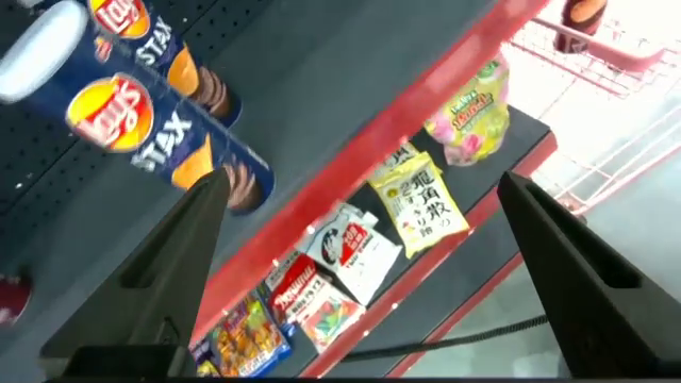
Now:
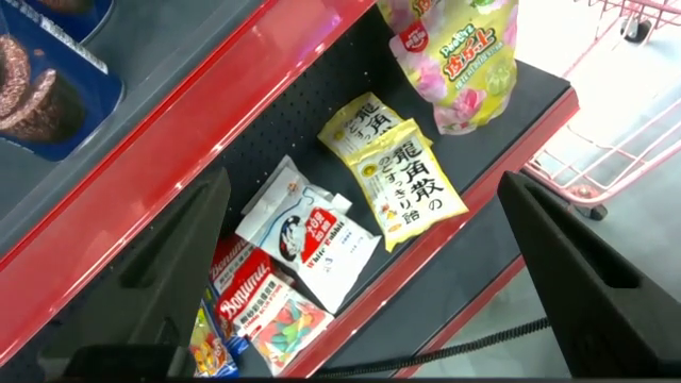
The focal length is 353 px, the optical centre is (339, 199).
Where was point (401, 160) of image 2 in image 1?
[418, 186]
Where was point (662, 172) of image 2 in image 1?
[634, 189]
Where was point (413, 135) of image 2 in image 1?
[427, 166]
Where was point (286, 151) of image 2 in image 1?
hidden
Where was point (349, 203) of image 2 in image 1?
[376, 219]
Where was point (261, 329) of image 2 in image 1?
[308, 317]
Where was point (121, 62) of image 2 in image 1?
[269, 155]
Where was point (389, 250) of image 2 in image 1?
[409, 257]
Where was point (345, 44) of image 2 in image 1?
hidden
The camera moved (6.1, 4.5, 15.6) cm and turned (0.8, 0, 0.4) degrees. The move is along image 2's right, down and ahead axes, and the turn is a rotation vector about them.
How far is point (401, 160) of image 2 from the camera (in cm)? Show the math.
In image 1: (418, 186)
Lens distortion: small
Without the rotation = (418, 186) rotated by (-0.8, 0, -0.4) degrees = (418, 190)
Shift in y = 190 − 160 = 30 px
Pixels from centre = 190 − 199 = -9 px
Depth = (focal length × move down − pixels from centre × move ahead) ÷ shift = (353 × 4.5 − (-9) × 15.6) ÷ 30 = (1588.5 − (-140.4)) ÷ 30 = 1728.9 ÷ 30 = 57.6 cm
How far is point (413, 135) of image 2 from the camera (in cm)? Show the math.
In image 1: (427, 166)
Lens distortion: small
Without the rotation = (427, 166) rotated by (-0.8, 0, -0.4) degrees = (427, 170)
Shift in y = 170 − 135 = 35 px
Pixels from centre = 170 − 199 = -29 px
Depth = (focal length × move down − pixels from centre × move ahead) ÷ shift = (353 × 4.5 − (-29) × 15.6) ÷ 35 = (1588.5 − (-452.4)) ÷ 35 = 2040.9 ÷ 35 = 58.3 cm
